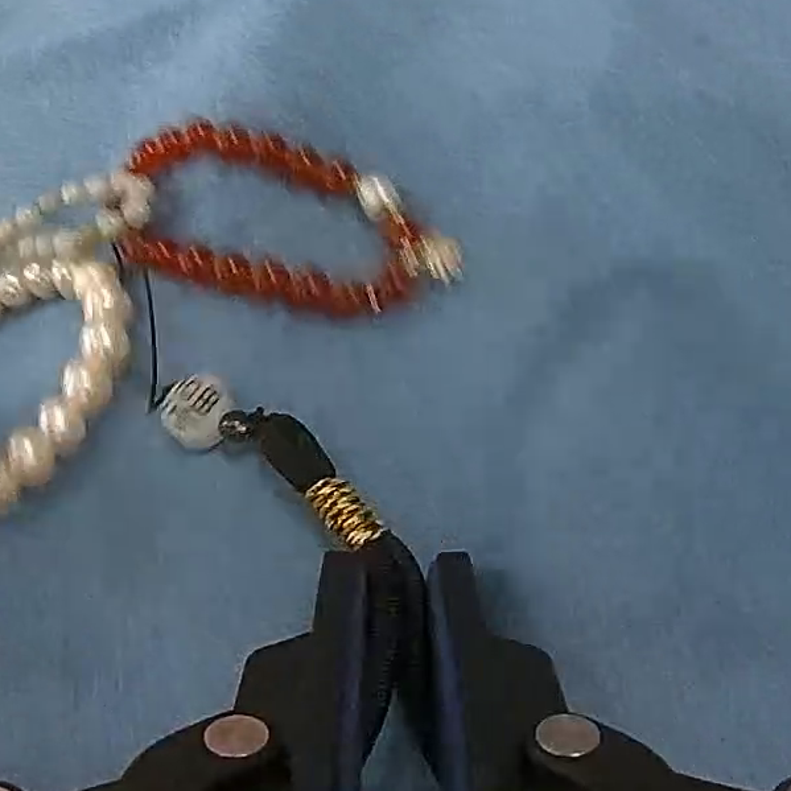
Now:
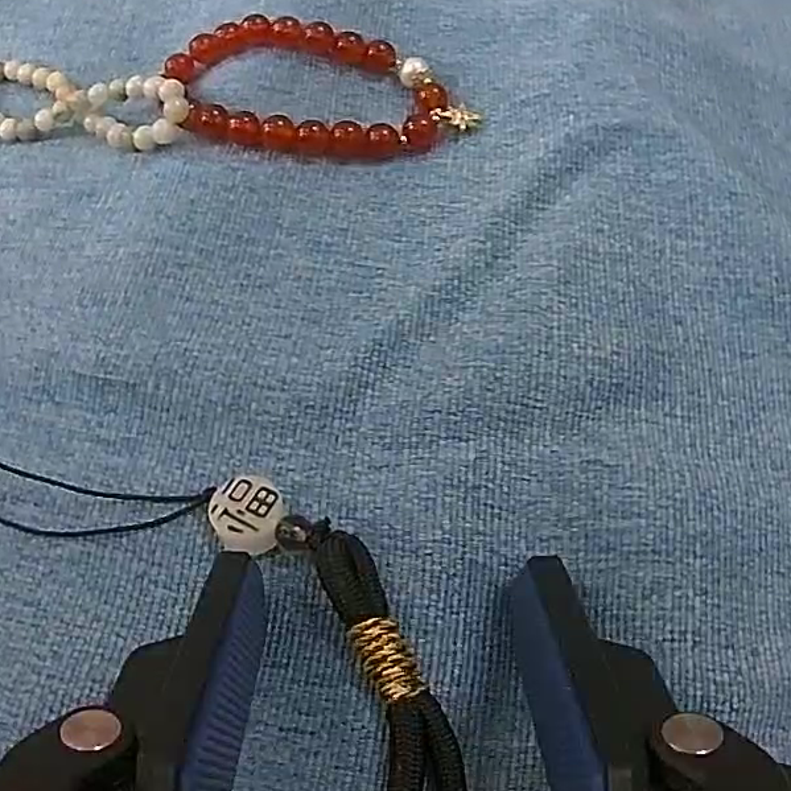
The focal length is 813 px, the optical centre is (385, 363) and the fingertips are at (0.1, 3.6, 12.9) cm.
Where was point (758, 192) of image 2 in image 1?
out of view
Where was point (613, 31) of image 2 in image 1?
[618, 96]
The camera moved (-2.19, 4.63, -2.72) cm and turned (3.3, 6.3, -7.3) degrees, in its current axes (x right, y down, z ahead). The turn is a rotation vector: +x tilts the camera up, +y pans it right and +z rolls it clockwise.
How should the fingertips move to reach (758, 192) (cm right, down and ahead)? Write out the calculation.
In image 1: out of view, so can't triangulate
Depth ≈ 16.4 cm
Right of the camera ≈ 8.3 cm
Down from the camera ≈ -3.8 cm
Offset = (right, down, depth) - fingertips = (8.3, -3.8, 16.4) - (0.1, 3.6, 12.9) = (8.2, -7.4, 3.5) cm
Between the fingers? no
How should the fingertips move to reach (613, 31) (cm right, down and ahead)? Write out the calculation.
In image 1: (618, 96)
Lens distortion: too large to triangulate
Depth ≈ 19.4 cm
Right of the camera ≈ 6.0 cm
Down from the camera ≈ -8.7 cm
Offset = (right, down, depth) - fingertips = (6.0, -8.7, 19.4) - (0.1, 3.6, 12.9) = (5.9, -12.3, 6.5) cm
Between the fingers? no
